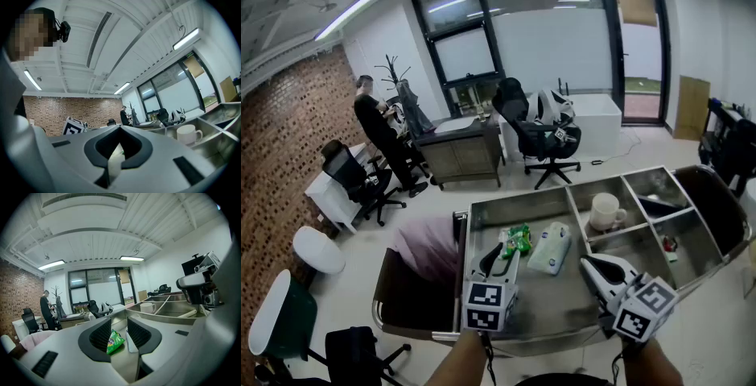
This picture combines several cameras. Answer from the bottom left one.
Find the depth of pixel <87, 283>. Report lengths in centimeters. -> ~271 centimeters
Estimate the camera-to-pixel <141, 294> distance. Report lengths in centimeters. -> ~367 centimeters
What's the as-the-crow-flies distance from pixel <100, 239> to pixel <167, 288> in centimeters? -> ~270 centimeters
